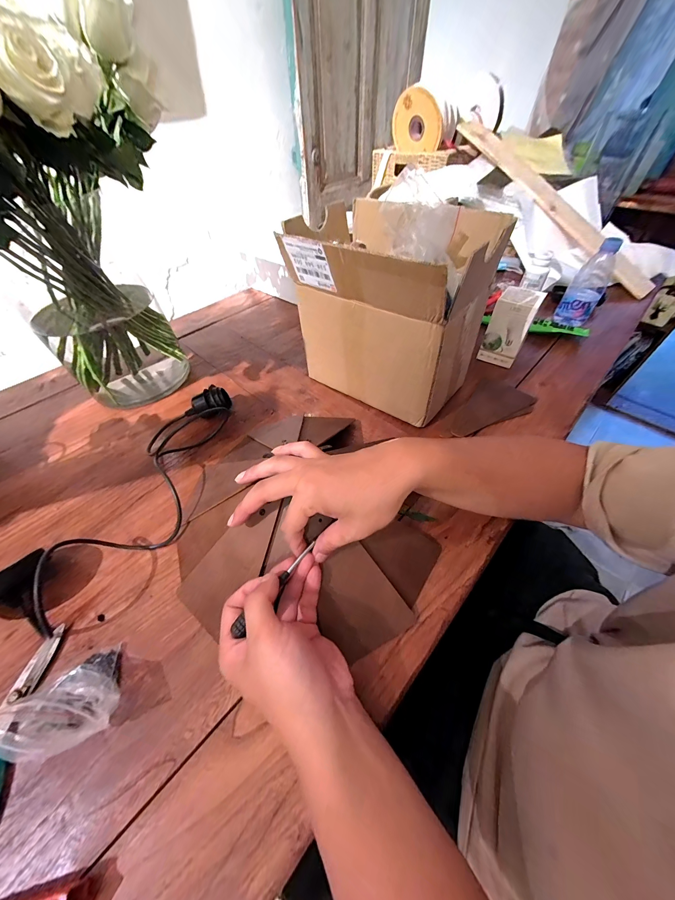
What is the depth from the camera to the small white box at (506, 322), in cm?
55.0
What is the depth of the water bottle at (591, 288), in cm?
60.8
